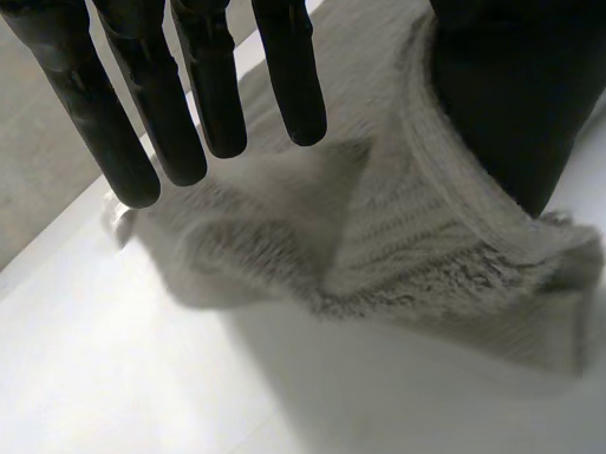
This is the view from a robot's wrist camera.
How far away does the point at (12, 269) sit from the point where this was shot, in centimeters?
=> 55.9 cm
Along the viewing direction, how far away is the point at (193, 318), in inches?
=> 8.5 in
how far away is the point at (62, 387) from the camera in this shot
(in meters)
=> 0.257 m
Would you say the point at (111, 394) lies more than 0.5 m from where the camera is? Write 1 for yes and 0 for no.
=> 0
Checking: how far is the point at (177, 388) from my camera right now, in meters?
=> 0.187 m
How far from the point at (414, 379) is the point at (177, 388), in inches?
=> 4.1 in
